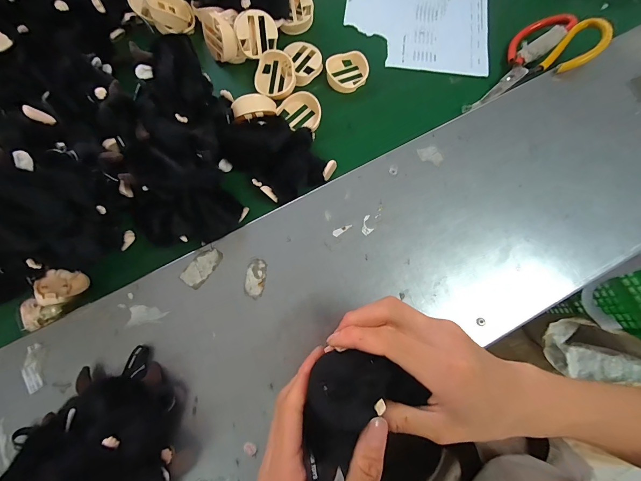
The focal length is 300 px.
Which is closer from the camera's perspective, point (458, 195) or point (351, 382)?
point (351, 382)

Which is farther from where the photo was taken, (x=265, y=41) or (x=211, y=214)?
(x=265, y=41)

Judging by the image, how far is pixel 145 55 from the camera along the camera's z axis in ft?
1.116

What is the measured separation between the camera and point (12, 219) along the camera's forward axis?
28.1 cm

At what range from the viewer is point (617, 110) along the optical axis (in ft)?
1.223

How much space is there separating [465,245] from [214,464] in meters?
0.340

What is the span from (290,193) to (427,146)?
17.6cm

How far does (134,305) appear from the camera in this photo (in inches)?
12.83

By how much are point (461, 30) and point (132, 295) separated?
56.1 centimetres

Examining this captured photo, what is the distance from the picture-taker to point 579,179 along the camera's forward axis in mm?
343

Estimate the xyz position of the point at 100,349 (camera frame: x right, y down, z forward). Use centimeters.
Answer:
(-23.0, 11.4, 31.6)

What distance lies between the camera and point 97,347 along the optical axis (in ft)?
1.039

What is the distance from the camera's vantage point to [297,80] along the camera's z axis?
15.90 inches

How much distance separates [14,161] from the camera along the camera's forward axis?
279 mm

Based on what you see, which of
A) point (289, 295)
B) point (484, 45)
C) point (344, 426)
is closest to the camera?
point (344, 426)

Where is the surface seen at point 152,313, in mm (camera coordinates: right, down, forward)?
(-179, 78, 323)

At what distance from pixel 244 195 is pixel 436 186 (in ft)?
0.767

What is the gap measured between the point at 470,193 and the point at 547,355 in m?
0.499

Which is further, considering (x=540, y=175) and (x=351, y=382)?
(x=540, y=175)

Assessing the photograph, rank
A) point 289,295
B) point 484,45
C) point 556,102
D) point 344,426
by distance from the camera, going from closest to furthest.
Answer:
point 344,426, point 289,295, point 556,102, point 484,45

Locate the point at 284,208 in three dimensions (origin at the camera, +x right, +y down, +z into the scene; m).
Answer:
(-0.042, -0.037, 0.347)

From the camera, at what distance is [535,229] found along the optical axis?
335 mm

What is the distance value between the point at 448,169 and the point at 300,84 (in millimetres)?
224
